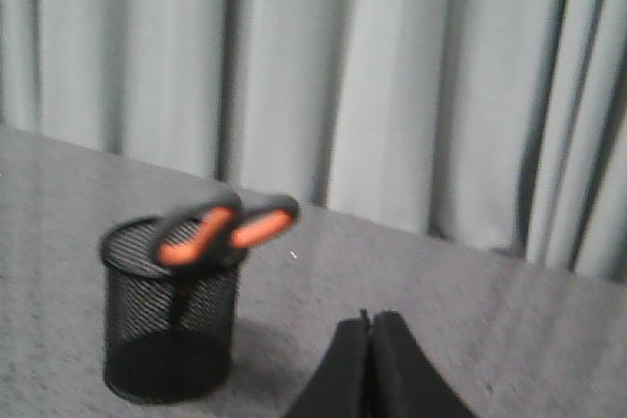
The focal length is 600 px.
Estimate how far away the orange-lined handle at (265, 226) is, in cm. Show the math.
True span ≈ 3.8 cm
Edge pixels: (231, 244), (291, 214)
Span in the image = √((291 − 231)² + (244 − 214)²) = 67 px
Distance = focal length × true span ÷ span in the image = 600 × 3.8 ÷ 67 = 34.0 cm
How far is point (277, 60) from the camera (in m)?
0.69
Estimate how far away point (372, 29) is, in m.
0.65
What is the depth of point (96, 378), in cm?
39.0
